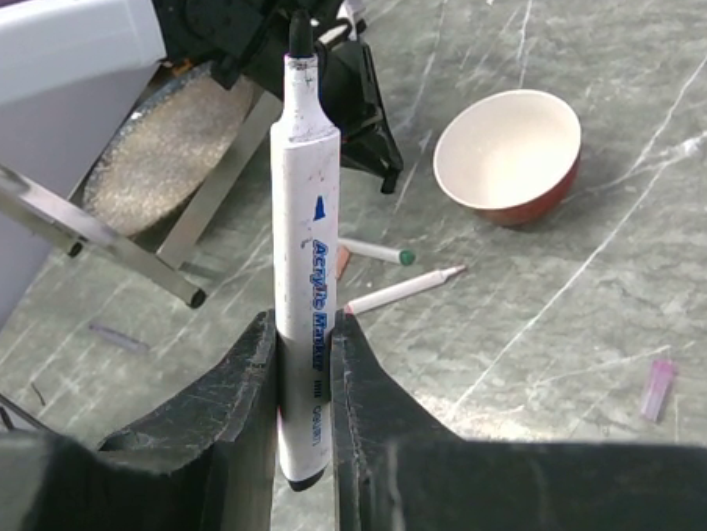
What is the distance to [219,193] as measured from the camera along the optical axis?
639 mm

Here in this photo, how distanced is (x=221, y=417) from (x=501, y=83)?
58.6 centimetres

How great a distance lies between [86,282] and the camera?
763 millimetres

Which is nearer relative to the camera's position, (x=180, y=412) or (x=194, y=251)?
(x=180, y=412)

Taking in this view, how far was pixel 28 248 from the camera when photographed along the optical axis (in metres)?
0.839

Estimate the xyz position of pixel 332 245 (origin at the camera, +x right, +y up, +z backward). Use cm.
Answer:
(-0.4, 0.4, -12.2)

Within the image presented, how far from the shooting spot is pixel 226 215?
702 millimetres

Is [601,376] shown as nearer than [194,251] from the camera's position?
Yes

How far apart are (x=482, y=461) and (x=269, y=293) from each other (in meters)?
0.587

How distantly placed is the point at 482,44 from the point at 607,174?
22.3 cm

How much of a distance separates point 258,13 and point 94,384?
445mm

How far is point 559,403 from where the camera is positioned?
441 millimetres

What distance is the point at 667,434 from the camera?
40.2cm

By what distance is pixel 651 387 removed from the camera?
1.374 ft

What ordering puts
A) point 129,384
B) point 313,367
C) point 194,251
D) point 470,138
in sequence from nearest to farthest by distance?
point 313,367 < point 470,138 < point 129,384 < point 194,251

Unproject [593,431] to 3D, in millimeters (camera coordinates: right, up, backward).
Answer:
(162, -112, -422)

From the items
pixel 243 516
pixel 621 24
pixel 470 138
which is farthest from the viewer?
pixel 621 24

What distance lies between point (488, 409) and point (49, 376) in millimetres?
522

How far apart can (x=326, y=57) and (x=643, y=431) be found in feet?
1.200

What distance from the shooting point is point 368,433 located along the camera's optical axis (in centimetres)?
7.8

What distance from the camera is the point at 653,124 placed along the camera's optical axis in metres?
0.514

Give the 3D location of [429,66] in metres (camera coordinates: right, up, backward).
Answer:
(0.082, 0.217, -0.669)

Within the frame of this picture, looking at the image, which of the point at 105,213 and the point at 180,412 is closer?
the point at 180,412
